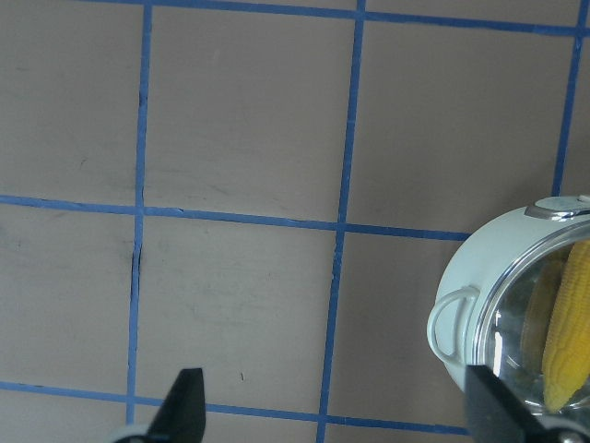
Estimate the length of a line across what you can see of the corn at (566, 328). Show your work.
Real size ≈ 14.1 cm
Opposite edges: (566, 262), (566, 401)
Size in the image = 401 − 262 = 139 px
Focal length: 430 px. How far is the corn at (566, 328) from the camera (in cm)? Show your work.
Depth = focal length × real size ÷ size in the image = 430 × 14.1 ÷ 139 = 43.6 cm
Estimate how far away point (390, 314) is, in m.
0.510
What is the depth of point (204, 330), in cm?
52.1
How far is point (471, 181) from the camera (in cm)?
48.9
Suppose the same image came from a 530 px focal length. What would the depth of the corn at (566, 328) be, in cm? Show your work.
Depth = focal length × real size ÷ size in the image = 530 × 14.1 ÷ 139 = 53.8 cm
